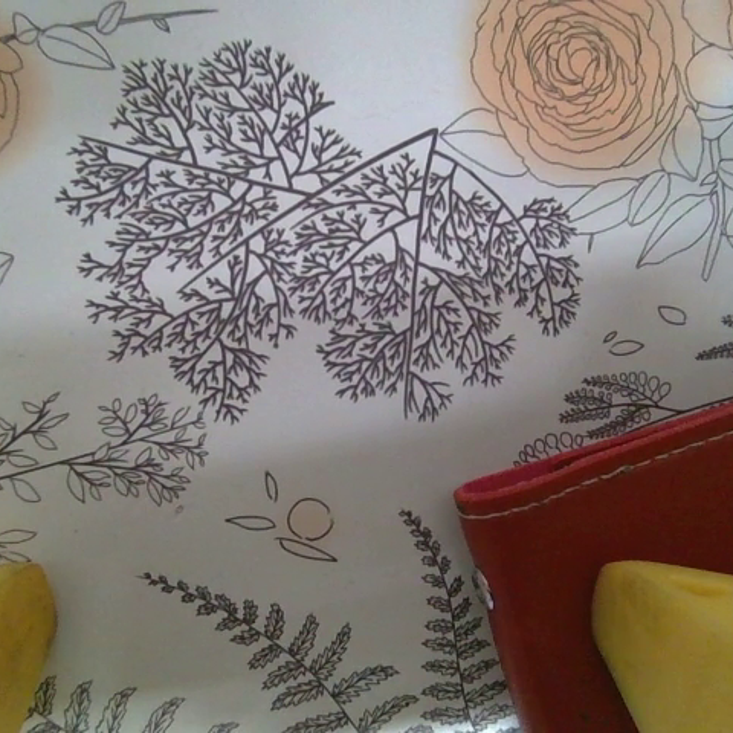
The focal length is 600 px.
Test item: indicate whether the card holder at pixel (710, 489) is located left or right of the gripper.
Right
